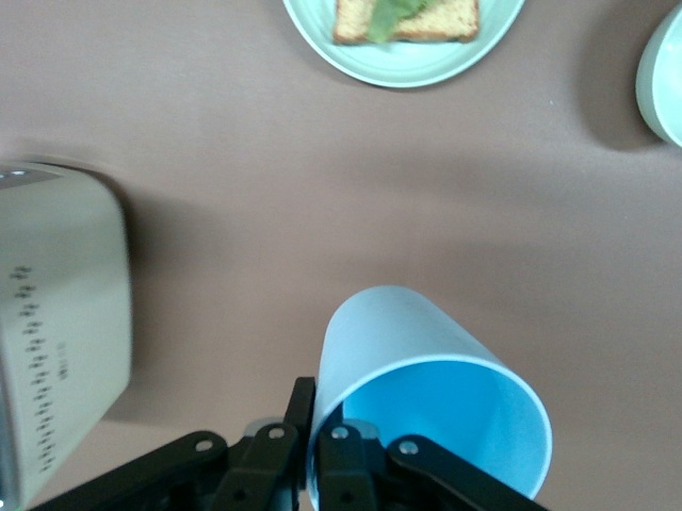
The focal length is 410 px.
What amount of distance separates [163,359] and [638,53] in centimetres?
53.8

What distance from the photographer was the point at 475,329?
16.95 inches

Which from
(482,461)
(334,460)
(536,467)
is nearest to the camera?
(334,460)

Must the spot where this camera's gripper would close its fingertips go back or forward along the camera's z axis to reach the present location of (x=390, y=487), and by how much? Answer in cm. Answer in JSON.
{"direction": "back", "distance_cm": 5.6}

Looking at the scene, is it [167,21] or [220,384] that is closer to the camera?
[167,21]

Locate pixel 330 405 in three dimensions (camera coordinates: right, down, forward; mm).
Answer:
(-4, 44, 126)

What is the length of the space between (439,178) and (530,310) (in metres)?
0.169

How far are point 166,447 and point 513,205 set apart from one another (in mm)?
362

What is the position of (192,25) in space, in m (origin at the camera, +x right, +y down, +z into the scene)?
(-0.128, -0.198, 0.344)

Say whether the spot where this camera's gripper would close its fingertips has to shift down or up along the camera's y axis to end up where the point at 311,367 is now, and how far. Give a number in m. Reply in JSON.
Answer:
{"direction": "down", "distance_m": 0.055}

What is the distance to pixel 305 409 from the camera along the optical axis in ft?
0.446

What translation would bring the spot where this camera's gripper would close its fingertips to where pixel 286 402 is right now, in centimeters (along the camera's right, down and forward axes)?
(-5.5, 9.9, 30.1)

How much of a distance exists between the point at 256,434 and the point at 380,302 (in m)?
0.087

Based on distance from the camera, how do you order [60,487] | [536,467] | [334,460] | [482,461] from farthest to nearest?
[60,487]
[482,461]
[536,467]
[334,460]

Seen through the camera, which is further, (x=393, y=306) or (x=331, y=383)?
(x=393, y=306)

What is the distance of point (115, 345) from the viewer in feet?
1.278

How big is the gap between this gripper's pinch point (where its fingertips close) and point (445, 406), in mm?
62

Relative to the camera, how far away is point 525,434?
0.143m

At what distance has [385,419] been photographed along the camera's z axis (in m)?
0.195

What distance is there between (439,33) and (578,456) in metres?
0.482

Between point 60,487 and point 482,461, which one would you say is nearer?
point 482,461

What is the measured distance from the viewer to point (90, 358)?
345 millimetres

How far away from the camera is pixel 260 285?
41.9 centimetres

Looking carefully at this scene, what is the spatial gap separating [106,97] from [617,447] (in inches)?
25.66

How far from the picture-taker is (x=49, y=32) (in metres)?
0.347

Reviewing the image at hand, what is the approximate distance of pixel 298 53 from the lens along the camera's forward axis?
0.350 m

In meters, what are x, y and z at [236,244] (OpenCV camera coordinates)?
(-0.106, -0.016, 0.406)
